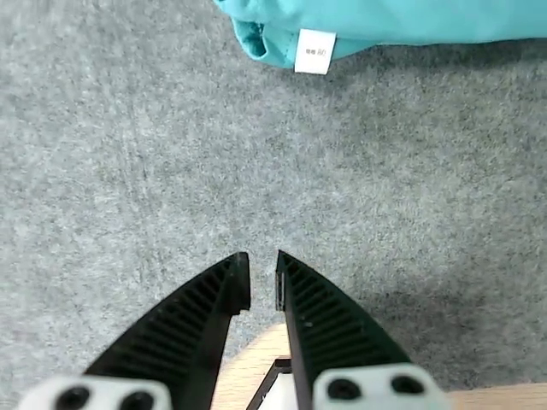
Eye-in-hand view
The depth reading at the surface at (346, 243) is 20.6 cm.
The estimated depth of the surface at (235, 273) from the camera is 12.2 cm.
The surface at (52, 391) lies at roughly 7.1 cm from the camera.
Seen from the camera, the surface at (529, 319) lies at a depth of 21.0 cm.
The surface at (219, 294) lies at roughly 11.0 cm from the camera.
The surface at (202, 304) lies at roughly 10.6 cm from the camera.
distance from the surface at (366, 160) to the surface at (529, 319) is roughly 12.6 cm
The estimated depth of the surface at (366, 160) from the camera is 19.4 cm.
